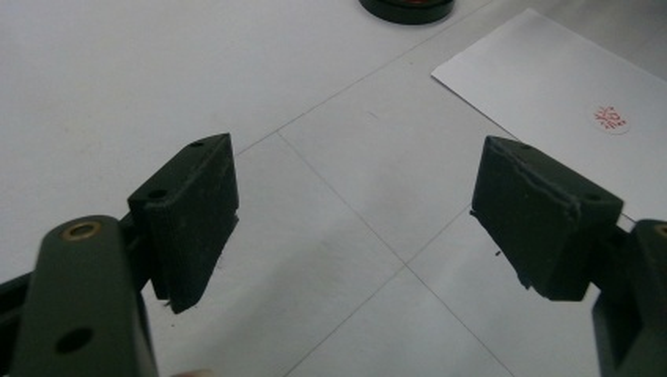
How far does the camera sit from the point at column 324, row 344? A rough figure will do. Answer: ~13 cm
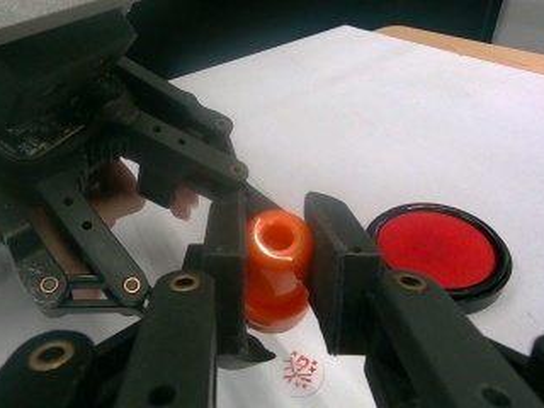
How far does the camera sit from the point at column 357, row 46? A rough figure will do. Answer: ~48 cm
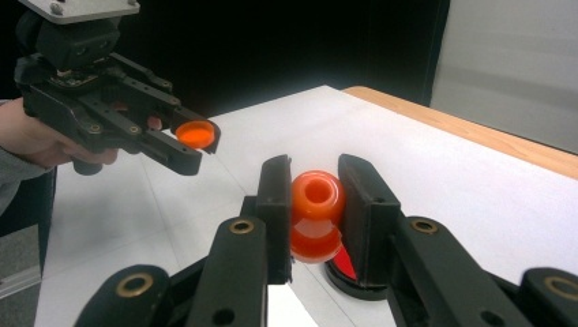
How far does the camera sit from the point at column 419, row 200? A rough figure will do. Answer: ~31 cm
